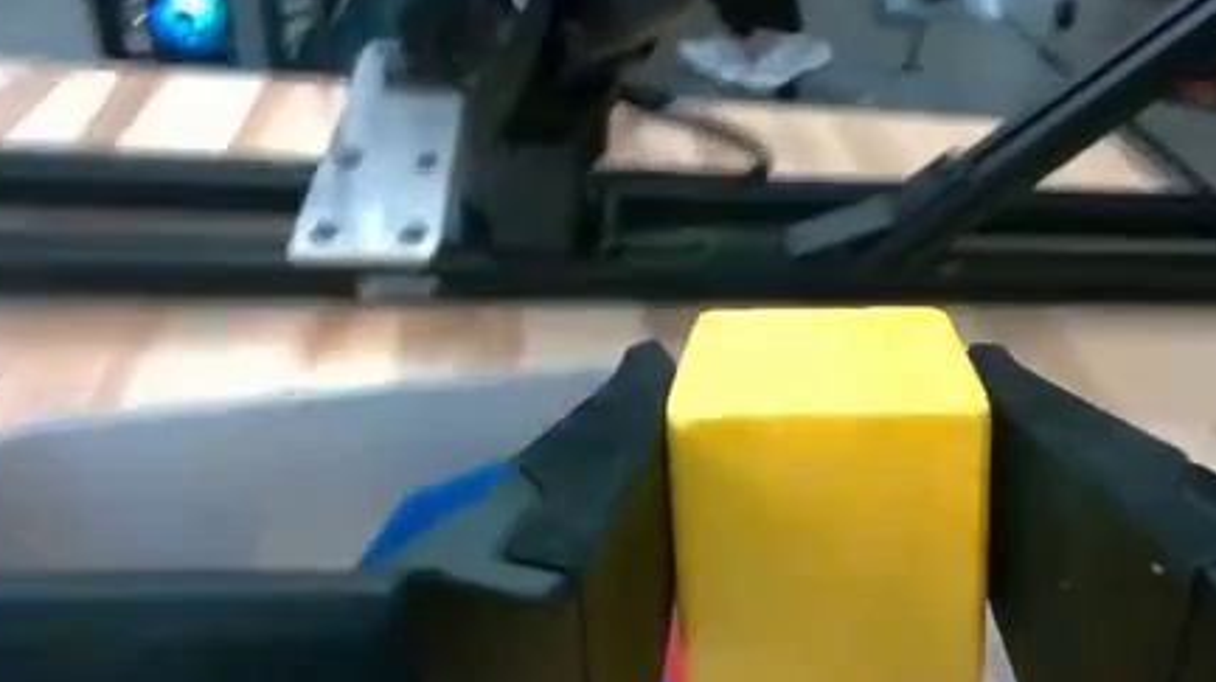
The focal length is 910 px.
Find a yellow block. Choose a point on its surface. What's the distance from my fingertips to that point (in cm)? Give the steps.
Where the fingertips would meet: at (814, 394), depth ≈ 11.0 cm
Yellow block: at (824, 411), depth ≈ 8.2 cm
Ahead = object depth − fingertip depth = 8.2 − 11.0 = -2.8 cm
Right of the fingertips ≈ -0.2 cm
Down from the fingertips ≈ -0.3 cm
Straight-line distance = √(ahead² + right² + down²) = √((-2.8)² + (-0.2)² + (-0.3)²) = 2.8 cm
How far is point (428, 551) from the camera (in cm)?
6.1
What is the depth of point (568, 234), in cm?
33.4
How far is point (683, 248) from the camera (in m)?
0.352
